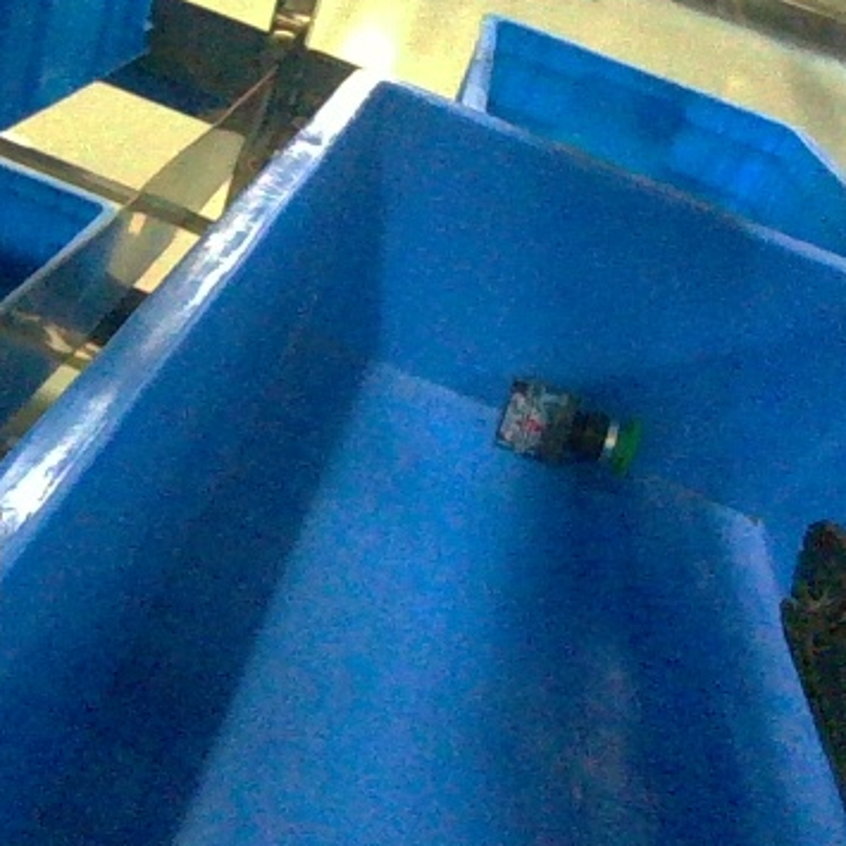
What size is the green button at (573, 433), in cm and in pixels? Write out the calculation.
Real span ≈ 8.0 cm
Endpoints: (504, 410), (633, 453)
Apparent span = √((633 − 504)² + (453 − 410)²) = 136 px
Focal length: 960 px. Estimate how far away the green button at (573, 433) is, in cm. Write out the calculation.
Distance from the camera = focal length × real span / apparent span = 960 × 8.0 / 136 = 56.5 cm
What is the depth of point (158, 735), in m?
0.358
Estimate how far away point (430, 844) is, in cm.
35.4
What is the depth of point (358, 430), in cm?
54.1
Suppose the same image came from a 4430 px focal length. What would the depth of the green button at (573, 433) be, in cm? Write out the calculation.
Distance from the camera = focal length × real span / apparent span = 4430 × 8.0 / 136 = 260.6 cm
